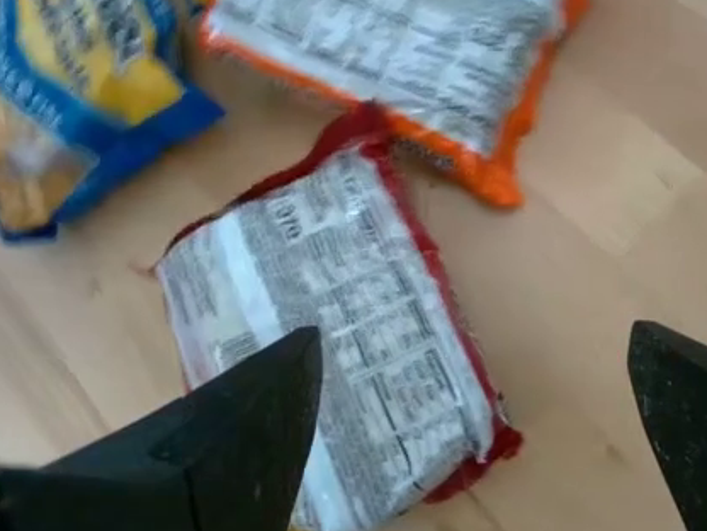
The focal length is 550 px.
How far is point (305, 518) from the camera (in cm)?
17.3
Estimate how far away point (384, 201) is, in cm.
19.0
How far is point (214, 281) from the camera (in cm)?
19.4
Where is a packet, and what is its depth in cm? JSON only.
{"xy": [315, 256], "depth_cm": 18.9}
